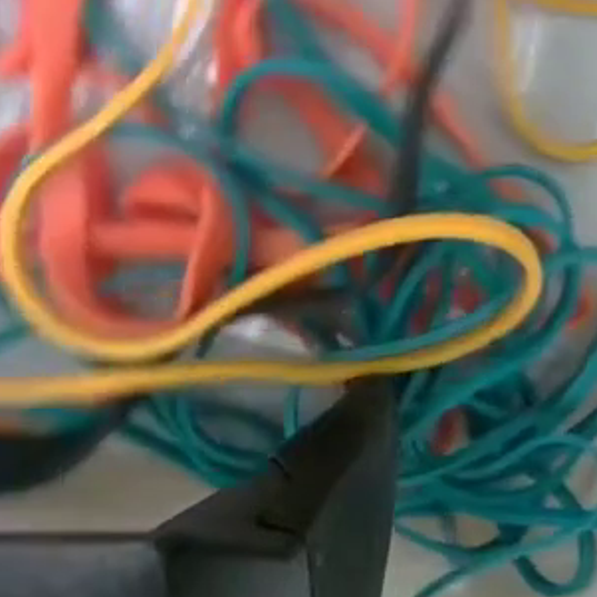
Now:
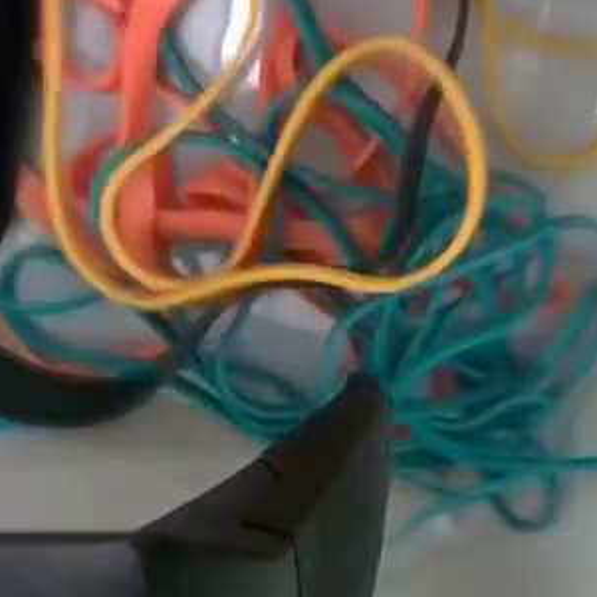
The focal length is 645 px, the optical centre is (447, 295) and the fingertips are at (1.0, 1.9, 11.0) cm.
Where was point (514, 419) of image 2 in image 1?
[537, 462]
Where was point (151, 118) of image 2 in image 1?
[73, 107]
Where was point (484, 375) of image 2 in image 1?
[501, 413]
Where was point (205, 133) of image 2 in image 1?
[145, 126]
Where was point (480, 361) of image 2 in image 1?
[495, 398]
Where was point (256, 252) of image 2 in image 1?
[219, 276]
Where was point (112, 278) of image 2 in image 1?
[44, 307]
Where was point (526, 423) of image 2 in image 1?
[551, 467]
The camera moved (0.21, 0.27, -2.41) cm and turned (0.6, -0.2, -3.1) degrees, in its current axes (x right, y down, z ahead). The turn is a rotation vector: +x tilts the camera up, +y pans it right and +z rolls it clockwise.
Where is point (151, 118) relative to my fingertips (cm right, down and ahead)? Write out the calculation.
Same point in image 1: (73, 107)
Lens distortion: small
With the camera's turn undone = (73, 107) rotated by (-0.6, 0.2, 3.1) degrees = (88, 95)
Parallax in x = 88 - 151 = -63 px
Pixels from centre = 88 - 447 = -359 px
Depth = (focal length · move right - pixels from centre · move ahead) / parallax = (645 · 0.21 - (-359) · (-2.41)) / (-63) = (135.45 - 865.19) / (-63) = -729.74 / (-63) = 11.6 cm
Right of the camera = (x - centre x) · depth / focal length = (151 - 447) · 11.6 / 645 = -5.3 cm
Down from the camera = (y - centre y) · depth / focal length = (118 - 295) · 11.6 / 645 = -3.2 cm
Offset = (right, down, depth) - fingertips = (-5.3, -3.2, 11.6) - (1.0, 1.9, 11.0) = (-6.3, -5.1, 0.6) cm
Between the fingers? no
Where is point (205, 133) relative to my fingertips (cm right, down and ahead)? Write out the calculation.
Same point in image 1: (145, 126)
Lens distortion: small
With the camera's turn undone = (145, 126) rotated by (-0.6, 0.2, 3.1) degrees = (158, 118)
Parallax in x = 158 - 205 = -47 px
Pixels from centre = 158 - 447 = -289 px
Depth = (focal length · move right - pixels from centre · move ahead) / parallax = (645 · 0.21 - (-289) · (-2.41)) / (-47) = (135.45 - 696.49) / (-47) = -561.04 / (-47) = 11.9 cm
Right of the camera = (x - centre x) · depth / focal length = (205 - 447) · 11.9 / 645 = -4.5 cm
Down from the camera = (y - centre y) · depth / focal length = (133 - 295) · 11.9 / 645 = -3.0 cm
Offset = (right, down, depth) - fingertips = (-4.5, -3.0, 11.9) - (1.0, 1.9, 11.0) = (-5.5, -4.9, 0.9) cm
Between the fingers? no
